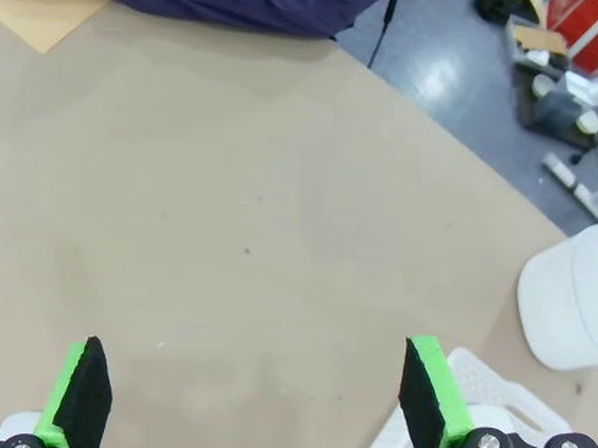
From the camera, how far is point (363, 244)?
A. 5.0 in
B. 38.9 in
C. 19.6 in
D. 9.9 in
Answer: C
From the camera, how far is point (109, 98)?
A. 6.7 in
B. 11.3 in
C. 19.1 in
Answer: C
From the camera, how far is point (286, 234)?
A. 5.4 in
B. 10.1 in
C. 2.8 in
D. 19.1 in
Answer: D
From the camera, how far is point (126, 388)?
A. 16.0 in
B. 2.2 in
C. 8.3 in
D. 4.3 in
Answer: A
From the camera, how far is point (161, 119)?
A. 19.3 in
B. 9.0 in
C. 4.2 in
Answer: A
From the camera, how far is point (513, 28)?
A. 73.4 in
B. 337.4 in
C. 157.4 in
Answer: A
